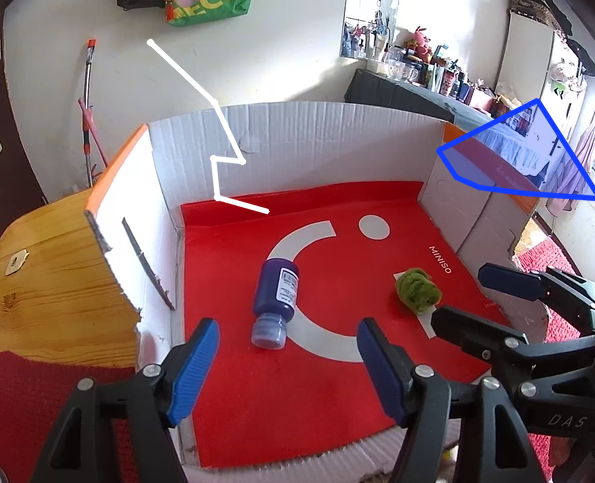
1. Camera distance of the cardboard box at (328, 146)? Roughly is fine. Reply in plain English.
The cardboard box at (328, 146) appears at a camera distance of 20 cm.
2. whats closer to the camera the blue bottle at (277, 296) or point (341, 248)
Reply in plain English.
Of the blue bottle at (277, 296) and point (341, 248), nearest the camera position is the blue bottle at (277, 296).
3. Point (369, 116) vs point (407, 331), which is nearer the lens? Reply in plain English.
From the camera's viewpoint, the closer of point (369, 116) and point (407, 331) is point (407, 331).
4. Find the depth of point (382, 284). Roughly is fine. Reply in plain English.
The range from the camera to point (382, 284) is 19 cm.
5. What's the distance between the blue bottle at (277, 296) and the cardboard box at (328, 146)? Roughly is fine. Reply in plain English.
The real-world distance between the blue bottle at (277, 296) and the cardboard box at (328, 146) is approximately 13 cm.
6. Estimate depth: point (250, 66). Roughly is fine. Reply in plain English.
The scene depth at point (250, 66) is 91 cm.
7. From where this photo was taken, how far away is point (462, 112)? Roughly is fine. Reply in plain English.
Point (462, 112) appears at a camera distance of 69 cm.
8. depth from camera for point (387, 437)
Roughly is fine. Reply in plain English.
Looking through the camera, point (387, 437) is about 10 cm away.
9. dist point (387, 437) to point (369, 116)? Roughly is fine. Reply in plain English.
Point (387, 437) and point (369, 116) are 24 cm apart.
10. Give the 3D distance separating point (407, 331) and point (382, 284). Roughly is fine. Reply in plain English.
In the real scene, point (407, 331) and point (382, 284) are separated by 4 cm, point to point.
